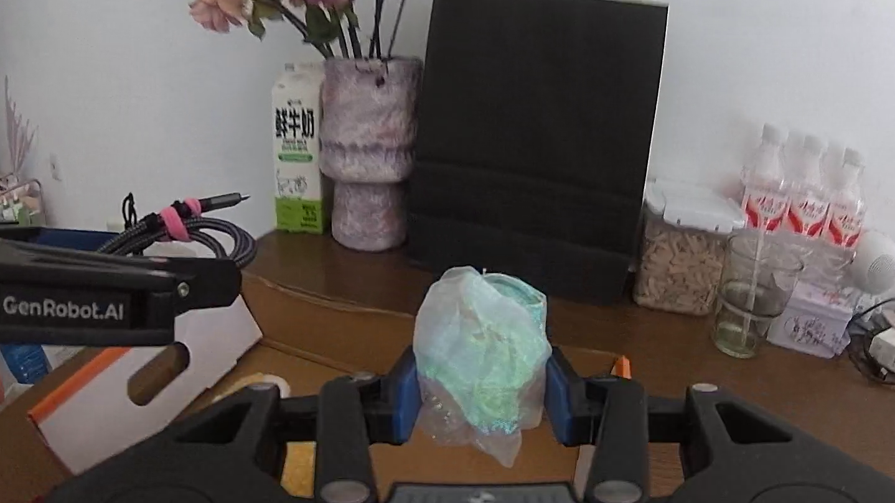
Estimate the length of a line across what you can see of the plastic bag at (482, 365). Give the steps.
Actual size ≈ 3.4 cm
Edge pixels: (416, 356), (544, 375)
Size in the image = sqrt((544 - 416)^2 + (375 - 356)^2) = 129 px
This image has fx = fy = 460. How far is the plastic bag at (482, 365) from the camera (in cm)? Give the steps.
Depth = focal length * actual size / size in the image = 460 * 3.4 / 129 = 12.1 cm
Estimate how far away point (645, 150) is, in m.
0.42
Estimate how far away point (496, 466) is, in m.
0.29
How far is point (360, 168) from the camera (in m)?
0.52
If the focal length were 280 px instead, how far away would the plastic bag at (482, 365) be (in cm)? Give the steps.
Depth = focal length * actual size / size in the image = 280 * 3.4 / 129 = 7.4 cm
